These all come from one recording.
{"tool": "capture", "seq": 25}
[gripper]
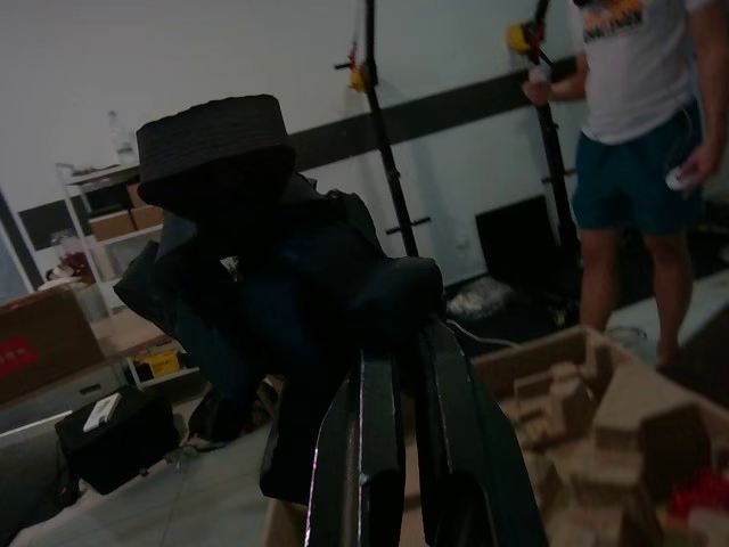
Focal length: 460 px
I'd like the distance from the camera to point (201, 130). 11.3 cm.
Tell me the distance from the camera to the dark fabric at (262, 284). 11.6 cm.
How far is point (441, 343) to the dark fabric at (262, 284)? 4.9 cm.
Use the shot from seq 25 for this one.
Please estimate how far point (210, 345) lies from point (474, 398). 7.2 cm.
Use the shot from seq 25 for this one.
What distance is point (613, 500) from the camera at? 29.1 cm.
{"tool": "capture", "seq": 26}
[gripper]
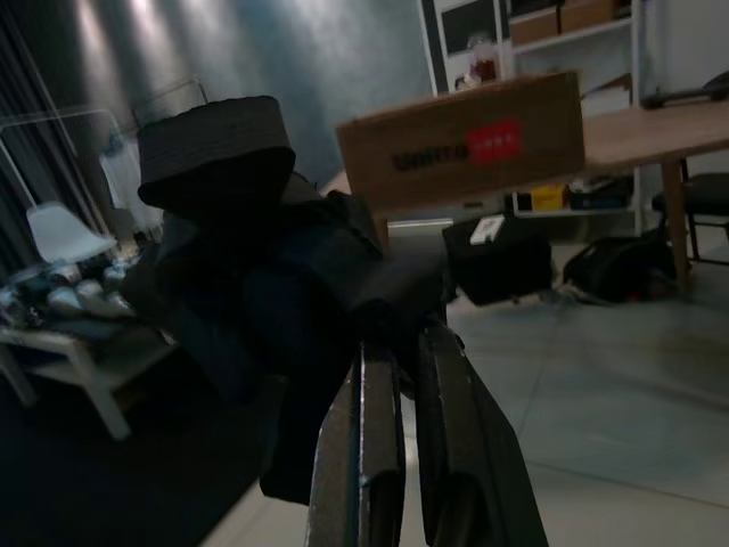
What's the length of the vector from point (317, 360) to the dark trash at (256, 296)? 2.4 cm.
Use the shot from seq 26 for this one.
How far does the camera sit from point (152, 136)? 12.5 cm.
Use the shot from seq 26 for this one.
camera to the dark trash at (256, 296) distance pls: 12.4 cm.
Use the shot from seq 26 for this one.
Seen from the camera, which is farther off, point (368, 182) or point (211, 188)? Point (368, 182).
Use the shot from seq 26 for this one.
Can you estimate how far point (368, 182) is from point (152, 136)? 85.1 cm.
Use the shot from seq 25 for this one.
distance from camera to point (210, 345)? 12.0 cm.
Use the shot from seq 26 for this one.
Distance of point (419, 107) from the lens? 89.5 cm.
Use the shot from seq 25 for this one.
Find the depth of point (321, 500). 6.9 cm.
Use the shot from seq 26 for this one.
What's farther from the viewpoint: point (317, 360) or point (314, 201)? Point (314, 201).
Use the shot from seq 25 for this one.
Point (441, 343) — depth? 9.2 cm.
